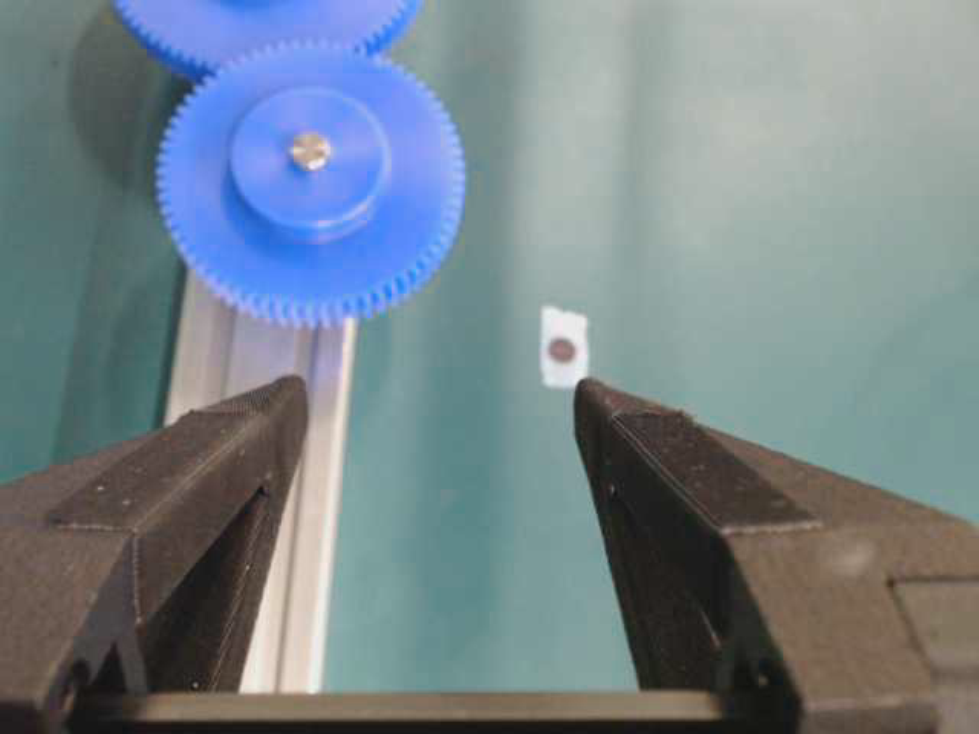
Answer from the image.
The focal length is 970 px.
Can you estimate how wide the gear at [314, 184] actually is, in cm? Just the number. 9.9
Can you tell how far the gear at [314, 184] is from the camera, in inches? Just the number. 12.1
